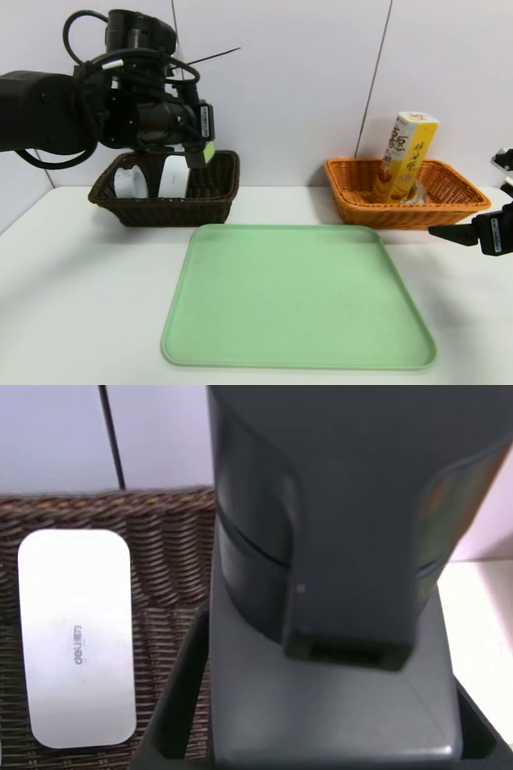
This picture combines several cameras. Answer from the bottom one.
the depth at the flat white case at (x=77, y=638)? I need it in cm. 28.1 cm
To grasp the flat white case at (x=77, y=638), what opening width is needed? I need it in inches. 2.4 in
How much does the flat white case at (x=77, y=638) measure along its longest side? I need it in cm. 13.1 cm
